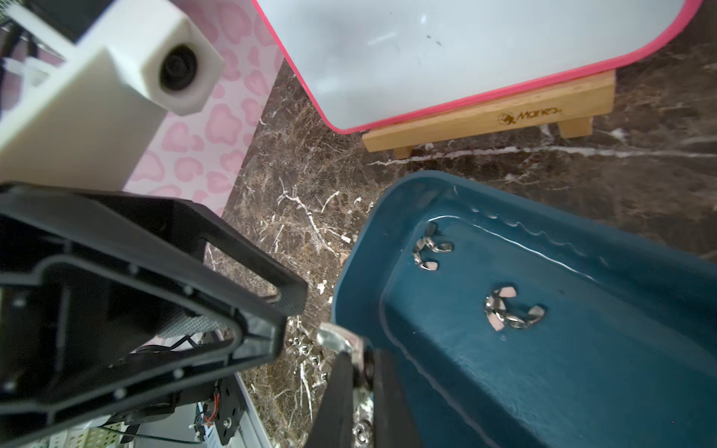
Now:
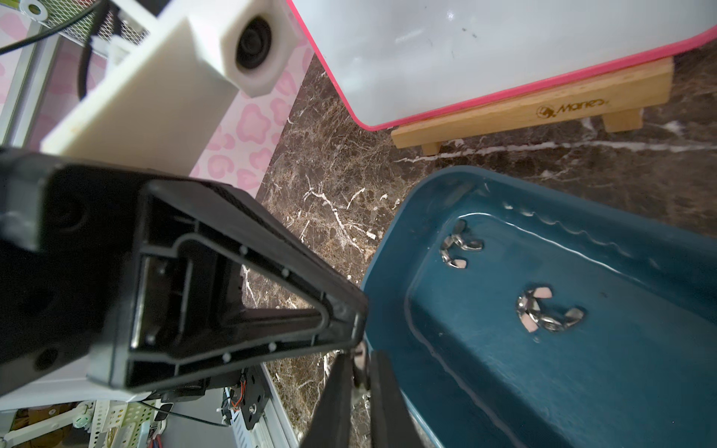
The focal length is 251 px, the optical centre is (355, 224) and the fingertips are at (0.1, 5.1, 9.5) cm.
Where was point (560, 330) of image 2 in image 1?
[524, 328]
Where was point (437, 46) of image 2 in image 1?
[404, 52]
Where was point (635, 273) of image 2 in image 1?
[588, 271]
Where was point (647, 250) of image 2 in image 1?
[598, 249]
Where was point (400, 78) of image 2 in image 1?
[370, 82]
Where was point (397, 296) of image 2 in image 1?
[372, 299]
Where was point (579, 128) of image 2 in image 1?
[538, 134]
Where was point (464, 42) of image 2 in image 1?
[429, 49]
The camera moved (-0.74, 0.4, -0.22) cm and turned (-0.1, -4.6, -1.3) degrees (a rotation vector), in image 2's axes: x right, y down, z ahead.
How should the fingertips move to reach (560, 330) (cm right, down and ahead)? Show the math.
Same point in image 1: (524, 328)
Lens distortion: small
Corrected for the turn = (524, 328) rotated by (0.1, 4.6, 1.3) degrees = (552, 338)
Shift in x = 552 − 560 = -8 px, too small to triangulate
Depth by eye ≈ 17.9 cm
Right of the camera ≈ 14.7 cm
Down from the camera ≈ 7.0 cm
From the fingertips = (right, down, depth) − fingertips = (14.7, 7.0, 17.9) − (0.1, 5.1, 9.5) = (14.6, 1.9, 8.4) cm
Between the fingers? no
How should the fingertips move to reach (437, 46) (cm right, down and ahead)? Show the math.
Same point in image 1: (404, 52)
Lens distortion: small
Corrected for the turn = (404, 52) rotated by (0.1, 4.6, 1.3) degrees = (429, 49)
Shift in x = 429 − 437 = -8 px, too small to triangulate
Depth by eye ≈ 20.2 cm
Right of the camera ≈ 6.6 cm
Down from the camera ≈ -13.4 cm
From the fingertips = (right, down, depth) − fingertips = (6.6, -13.4, 20.2) − (0.1, 5.1, 9.5) = (6.5, -18.5, 10.7) cm
Between the fingers? no
